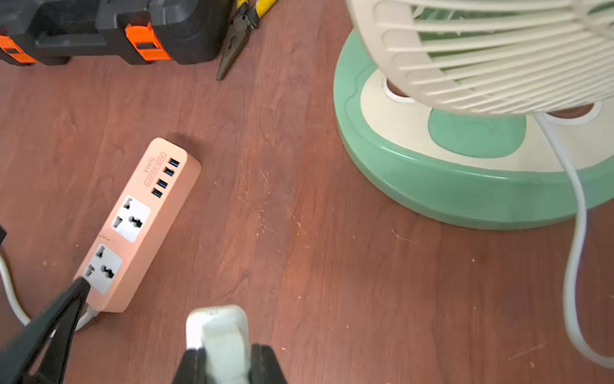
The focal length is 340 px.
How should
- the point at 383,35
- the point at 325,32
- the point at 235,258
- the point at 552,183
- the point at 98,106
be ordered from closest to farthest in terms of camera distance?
the point at 383,35, the point at 552,183, the point at 235,258, the point at 325,32, the point at 98,106

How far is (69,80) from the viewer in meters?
0.41

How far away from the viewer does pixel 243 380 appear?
82mm

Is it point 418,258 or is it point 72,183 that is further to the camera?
point 72,183

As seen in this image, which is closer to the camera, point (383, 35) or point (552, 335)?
point (383, 35)

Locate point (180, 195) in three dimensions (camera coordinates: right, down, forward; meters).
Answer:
(-0.127, 0.004, 0.315)

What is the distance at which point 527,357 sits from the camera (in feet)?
0.85

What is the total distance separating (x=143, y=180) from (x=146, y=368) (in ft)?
0.53

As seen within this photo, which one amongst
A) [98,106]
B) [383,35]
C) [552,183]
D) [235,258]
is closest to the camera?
[383,35]

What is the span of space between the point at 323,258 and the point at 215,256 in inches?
3.92

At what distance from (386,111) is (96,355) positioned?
33.5 centimetres

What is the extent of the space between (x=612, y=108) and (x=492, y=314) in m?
0.15

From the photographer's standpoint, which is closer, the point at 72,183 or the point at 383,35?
the point at 383,35

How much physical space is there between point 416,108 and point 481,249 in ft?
0.35

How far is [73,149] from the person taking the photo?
0.37 m

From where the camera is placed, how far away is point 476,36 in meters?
0.12

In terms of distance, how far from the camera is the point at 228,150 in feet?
1.11

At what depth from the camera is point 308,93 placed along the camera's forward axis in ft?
1.11

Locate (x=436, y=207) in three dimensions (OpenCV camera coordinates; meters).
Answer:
(0.088, 0.010, 0.270)

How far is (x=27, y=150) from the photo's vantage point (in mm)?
386

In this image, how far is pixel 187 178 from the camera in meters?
0.32

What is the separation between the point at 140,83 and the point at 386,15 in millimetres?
371

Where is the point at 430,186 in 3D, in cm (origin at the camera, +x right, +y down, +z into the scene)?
(8.5, -0.5, 27.1)
